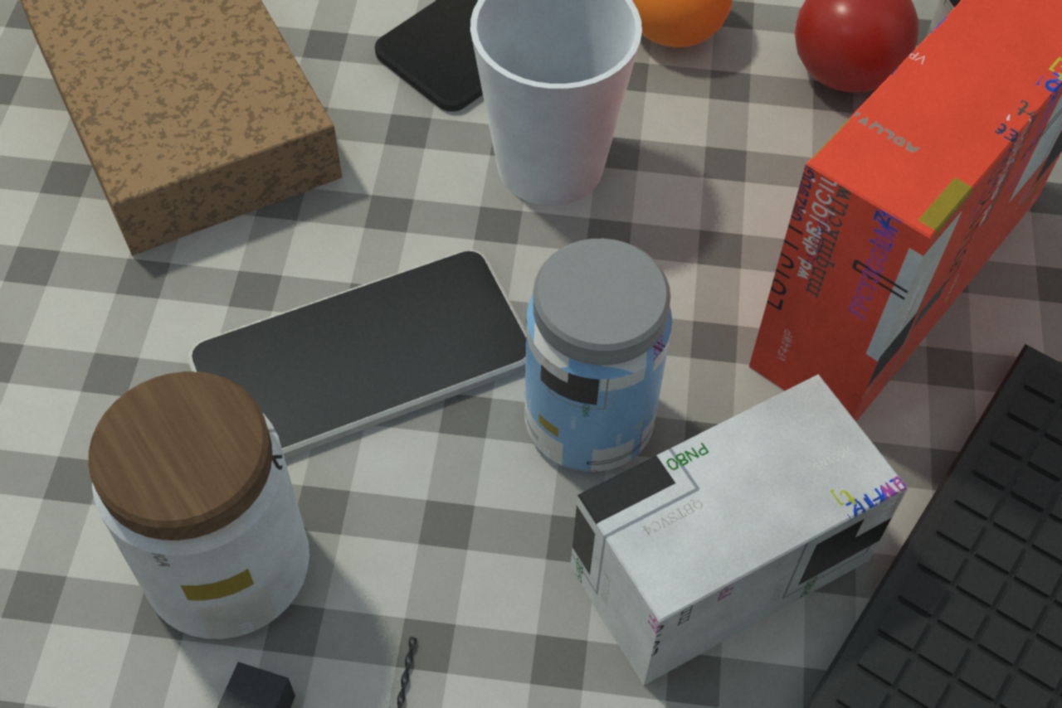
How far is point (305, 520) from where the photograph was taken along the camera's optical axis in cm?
63.3

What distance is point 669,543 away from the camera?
548mm

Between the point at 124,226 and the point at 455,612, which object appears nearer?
the point at 455,612

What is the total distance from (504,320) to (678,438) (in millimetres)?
105

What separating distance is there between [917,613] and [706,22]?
351 millimetres

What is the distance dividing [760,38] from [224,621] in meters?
0.458

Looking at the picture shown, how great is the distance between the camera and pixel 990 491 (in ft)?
2.057

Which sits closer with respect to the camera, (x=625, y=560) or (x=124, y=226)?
(x=625, y=560)

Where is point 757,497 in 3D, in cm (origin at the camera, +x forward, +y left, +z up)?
(56.0, -9.3, -5.9)

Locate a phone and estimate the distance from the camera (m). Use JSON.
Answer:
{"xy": [372, 351], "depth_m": 0.673}

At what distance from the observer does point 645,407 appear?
60.9 centimetres

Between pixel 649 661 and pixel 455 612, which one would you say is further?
pixel 455 612

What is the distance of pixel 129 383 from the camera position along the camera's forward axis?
2.201ft

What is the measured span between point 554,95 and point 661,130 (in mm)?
133

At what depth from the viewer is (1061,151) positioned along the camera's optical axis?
0.707 meters

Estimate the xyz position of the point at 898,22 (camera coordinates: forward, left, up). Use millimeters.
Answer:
(737, -198, 178)

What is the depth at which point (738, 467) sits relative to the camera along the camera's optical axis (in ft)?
1.861

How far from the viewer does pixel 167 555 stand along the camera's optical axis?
20.54 inches

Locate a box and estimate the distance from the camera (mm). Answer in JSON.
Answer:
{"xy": [732, 526], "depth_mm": 552}
